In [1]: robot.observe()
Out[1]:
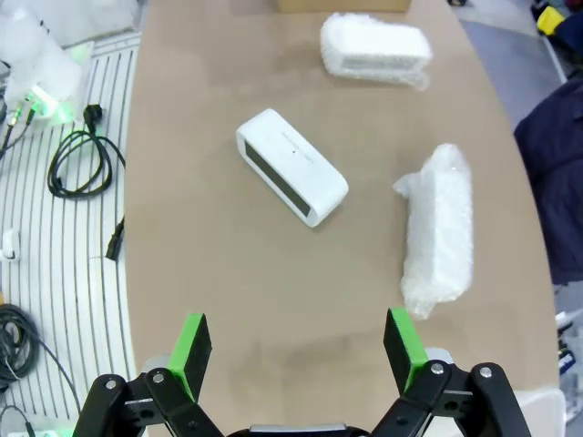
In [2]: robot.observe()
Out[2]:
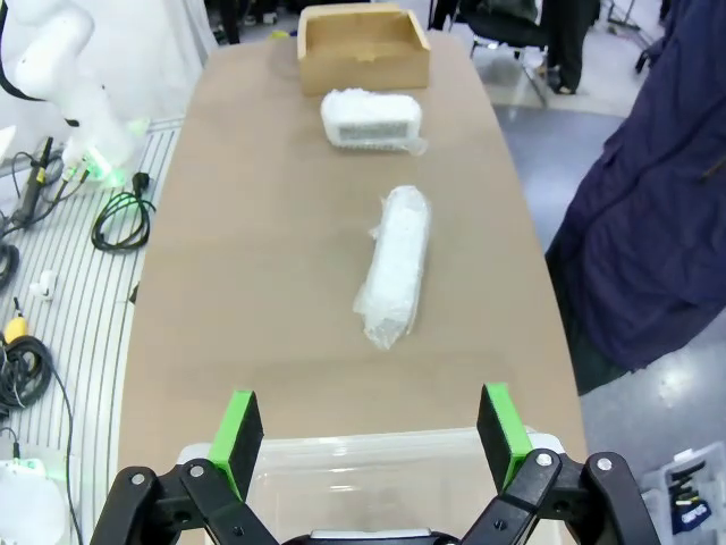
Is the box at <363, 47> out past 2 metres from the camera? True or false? false
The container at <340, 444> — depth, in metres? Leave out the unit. 0.454
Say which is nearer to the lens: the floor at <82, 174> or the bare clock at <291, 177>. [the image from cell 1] bare clock
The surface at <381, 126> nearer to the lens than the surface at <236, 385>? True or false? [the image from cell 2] false
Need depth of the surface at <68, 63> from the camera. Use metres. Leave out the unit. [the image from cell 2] 0.573
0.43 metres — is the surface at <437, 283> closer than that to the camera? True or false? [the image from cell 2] false
